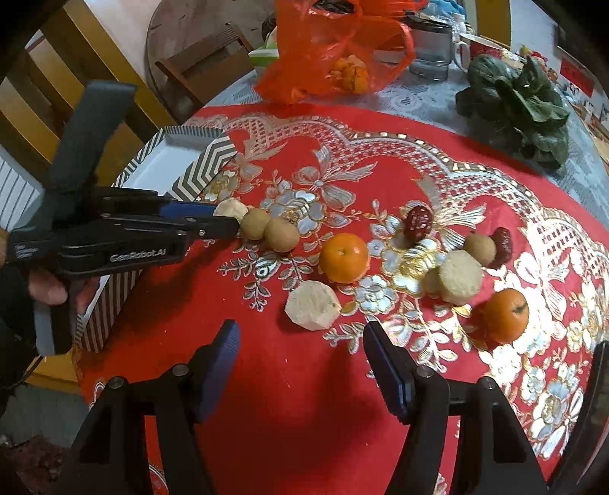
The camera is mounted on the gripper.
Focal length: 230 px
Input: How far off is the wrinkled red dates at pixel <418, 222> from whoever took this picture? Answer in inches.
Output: 5.6in
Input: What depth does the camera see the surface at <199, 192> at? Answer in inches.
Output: 9.6in
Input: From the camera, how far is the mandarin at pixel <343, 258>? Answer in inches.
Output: 5.4in
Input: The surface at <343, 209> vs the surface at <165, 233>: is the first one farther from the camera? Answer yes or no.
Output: Yes
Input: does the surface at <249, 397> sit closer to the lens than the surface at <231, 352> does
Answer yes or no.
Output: No
